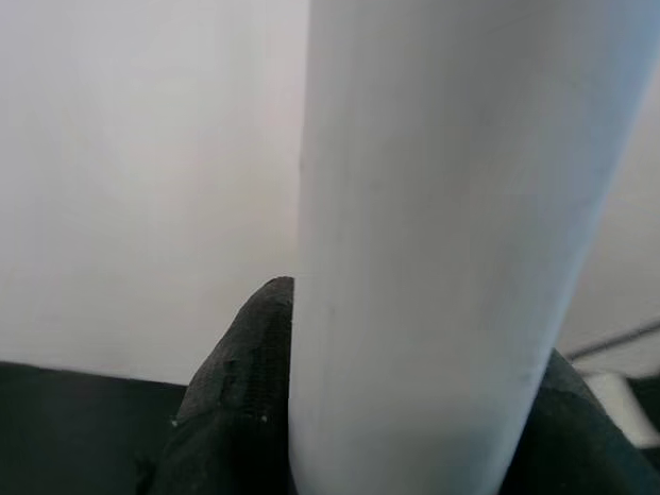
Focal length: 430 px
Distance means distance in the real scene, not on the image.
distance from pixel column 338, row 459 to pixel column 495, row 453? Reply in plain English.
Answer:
Close to 0.9 inches.
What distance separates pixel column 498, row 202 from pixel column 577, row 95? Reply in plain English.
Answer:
Looks like 0.6 inches.
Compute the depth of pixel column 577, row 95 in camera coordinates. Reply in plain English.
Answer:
I'd say 1.9 inches.
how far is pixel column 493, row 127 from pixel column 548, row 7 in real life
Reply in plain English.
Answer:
Roughly 0.5 inches in a straight line.
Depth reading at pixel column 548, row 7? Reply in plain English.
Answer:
Its depth is about 1.8 inches.
